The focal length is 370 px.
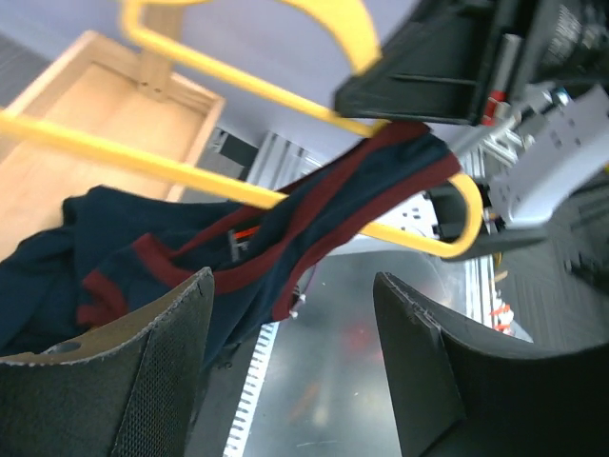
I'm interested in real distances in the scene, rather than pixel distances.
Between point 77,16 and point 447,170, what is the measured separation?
68.6cm

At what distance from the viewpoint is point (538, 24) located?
19.1 cm

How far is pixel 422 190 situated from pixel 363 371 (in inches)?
16.35

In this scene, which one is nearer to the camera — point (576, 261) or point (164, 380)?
point (164, 380)

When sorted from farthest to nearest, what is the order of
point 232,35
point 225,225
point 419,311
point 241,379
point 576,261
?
1. point 576,261
2. point 232,35
3. point 241,379
4. point 225,225
5. point 419,311

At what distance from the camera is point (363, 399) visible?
56.5 centimetres

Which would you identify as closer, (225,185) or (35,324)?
(225,185)

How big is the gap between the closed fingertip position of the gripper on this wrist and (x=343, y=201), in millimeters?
112

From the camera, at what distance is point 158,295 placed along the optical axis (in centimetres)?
35.3

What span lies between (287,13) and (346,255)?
15.80 inches

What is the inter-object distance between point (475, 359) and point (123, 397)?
6.6cm

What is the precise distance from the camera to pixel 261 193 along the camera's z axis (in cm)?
23.6

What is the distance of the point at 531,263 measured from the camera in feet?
8.177

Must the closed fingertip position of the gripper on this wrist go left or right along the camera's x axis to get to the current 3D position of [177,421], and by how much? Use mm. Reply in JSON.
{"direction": "left", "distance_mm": 32}

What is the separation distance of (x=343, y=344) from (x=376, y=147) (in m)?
0.422

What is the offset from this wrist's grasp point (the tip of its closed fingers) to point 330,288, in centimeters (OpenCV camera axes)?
(4.6, 8.0, 48.3)

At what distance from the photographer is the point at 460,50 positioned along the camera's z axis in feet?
0.684

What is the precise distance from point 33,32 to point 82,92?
144mm

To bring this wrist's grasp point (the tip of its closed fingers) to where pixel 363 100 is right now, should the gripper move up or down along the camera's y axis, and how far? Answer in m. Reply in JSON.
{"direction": "up", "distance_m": 0.093}

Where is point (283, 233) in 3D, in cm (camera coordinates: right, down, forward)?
(-1.6, 0.2, 26.4)

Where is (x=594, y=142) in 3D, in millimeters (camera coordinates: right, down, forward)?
(242, -74, 309)

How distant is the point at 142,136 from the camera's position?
59.6cm

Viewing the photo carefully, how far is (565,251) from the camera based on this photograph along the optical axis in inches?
109.44

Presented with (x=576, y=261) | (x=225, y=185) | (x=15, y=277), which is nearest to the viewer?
(x=225, y=185)

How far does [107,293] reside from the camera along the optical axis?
356 millimetres

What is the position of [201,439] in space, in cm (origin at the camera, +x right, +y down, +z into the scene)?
(-12.5, 24.9, 44.3)

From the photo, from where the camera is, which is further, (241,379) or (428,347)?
(241,379)
